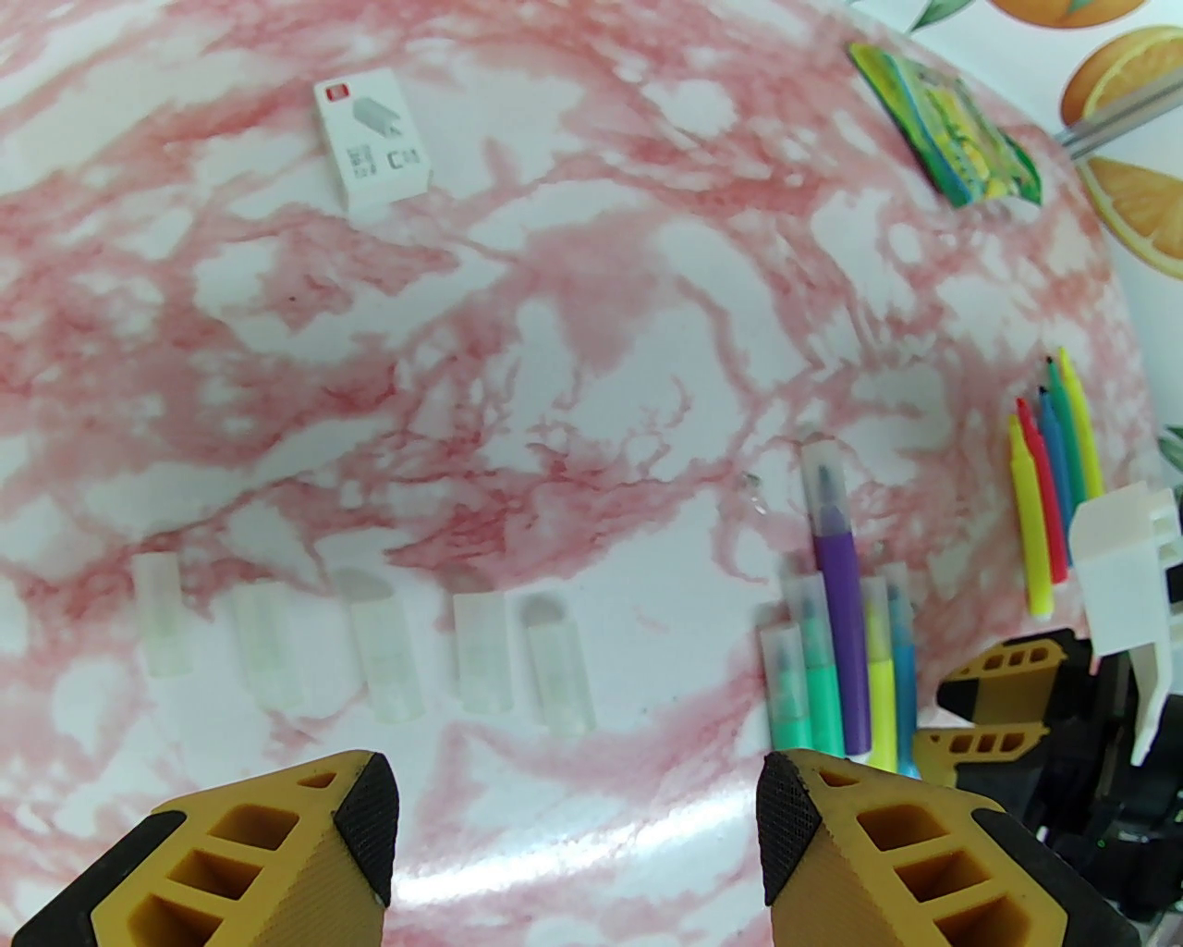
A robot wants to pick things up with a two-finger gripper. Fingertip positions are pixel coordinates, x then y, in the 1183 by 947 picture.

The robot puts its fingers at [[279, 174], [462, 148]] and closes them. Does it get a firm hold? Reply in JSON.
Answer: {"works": true}

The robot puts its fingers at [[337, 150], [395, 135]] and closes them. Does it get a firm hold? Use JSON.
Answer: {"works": false, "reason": "too_narrow"}

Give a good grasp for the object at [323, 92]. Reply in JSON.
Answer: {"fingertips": [[297, 163], [434, 126]]}

